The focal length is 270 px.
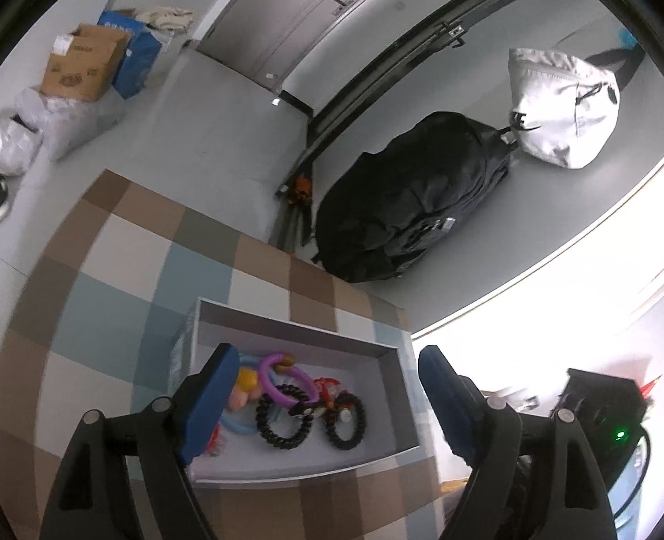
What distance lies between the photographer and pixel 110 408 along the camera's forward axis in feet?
0.34

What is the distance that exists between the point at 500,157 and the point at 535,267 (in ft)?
0.71

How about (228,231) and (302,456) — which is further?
(228,231)

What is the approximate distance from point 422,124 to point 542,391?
1706mm

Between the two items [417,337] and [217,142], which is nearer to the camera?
[417,337]

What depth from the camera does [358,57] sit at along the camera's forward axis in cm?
170.5

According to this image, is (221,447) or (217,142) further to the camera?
(217,142)

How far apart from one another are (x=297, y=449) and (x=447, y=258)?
449 mm

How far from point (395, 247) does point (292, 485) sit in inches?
17.09

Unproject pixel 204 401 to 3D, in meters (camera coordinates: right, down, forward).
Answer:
(-0.042, 0.042, 0.074)

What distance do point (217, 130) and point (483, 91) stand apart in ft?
3.69

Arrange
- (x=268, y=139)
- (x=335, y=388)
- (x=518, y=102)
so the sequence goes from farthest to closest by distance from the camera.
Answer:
(x=268, y=139), (x=518, y=102), (x=335, y=388)

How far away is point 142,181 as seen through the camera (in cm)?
67.0

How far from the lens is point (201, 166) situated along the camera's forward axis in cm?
90.5

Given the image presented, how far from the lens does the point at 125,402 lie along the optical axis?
0.378 feet

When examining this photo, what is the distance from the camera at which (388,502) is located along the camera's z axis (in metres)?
0.19

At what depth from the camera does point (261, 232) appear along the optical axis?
0.94 metres

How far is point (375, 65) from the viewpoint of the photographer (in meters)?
1.51

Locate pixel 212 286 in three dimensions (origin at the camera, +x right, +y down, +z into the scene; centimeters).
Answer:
(-10.0, 1.3, 21.4)

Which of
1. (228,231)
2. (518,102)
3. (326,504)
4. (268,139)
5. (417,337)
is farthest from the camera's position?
(268,139)

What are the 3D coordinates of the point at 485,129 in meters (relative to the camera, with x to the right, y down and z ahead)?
(0.310, -0.286, 0.431)

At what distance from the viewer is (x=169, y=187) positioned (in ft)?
2.45

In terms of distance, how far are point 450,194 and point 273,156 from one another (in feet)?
3.70
